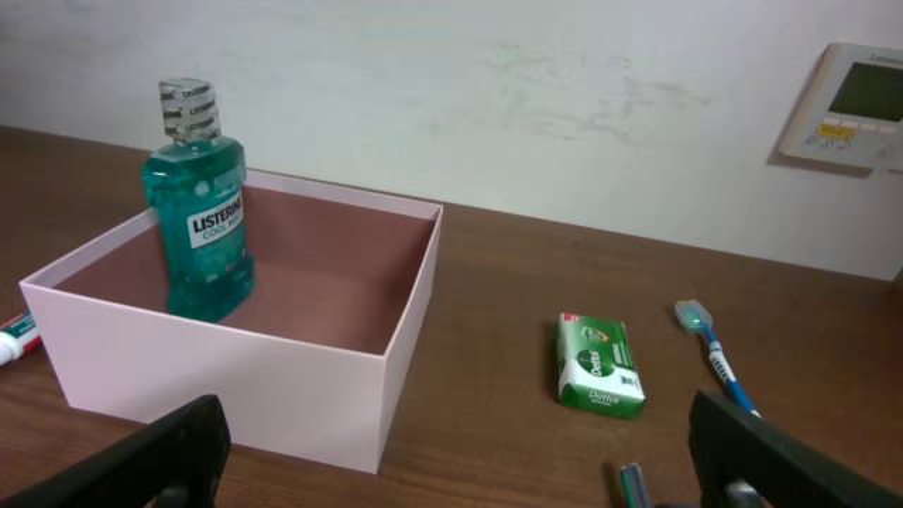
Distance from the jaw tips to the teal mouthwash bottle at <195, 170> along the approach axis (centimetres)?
Roughly 21.3 centimetres
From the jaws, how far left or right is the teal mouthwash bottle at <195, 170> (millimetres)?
Left by 162 millimetres
